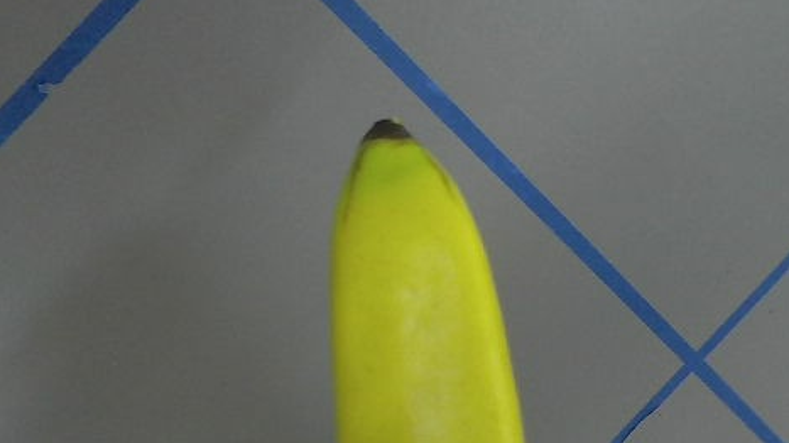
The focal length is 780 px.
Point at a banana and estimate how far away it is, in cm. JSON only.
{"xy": [428, 401], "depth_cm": 14.0}
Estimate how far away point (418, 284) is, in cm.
14.9
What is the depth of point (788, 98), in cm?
44.0
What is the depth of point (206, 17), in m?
0.32
